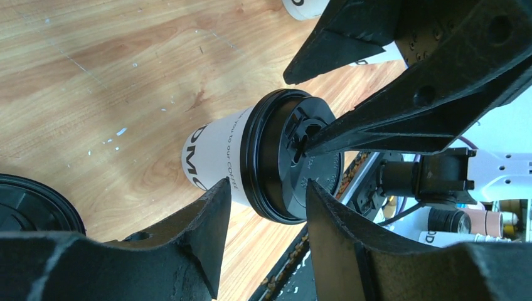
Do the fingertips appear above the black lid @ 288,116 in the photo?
No.
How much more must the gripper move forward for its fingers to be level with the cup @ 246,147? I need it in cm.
Approximately 2.1 centimetres.
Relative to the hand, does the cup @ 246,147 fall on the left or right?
For the cup @ 246,147, it's left.
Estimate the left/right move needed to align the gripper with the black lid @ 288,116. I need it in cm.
Should be 1.2 centimetres to the right.
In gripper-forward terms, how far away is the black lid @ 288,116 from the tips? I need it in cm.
3.3 centimetres.
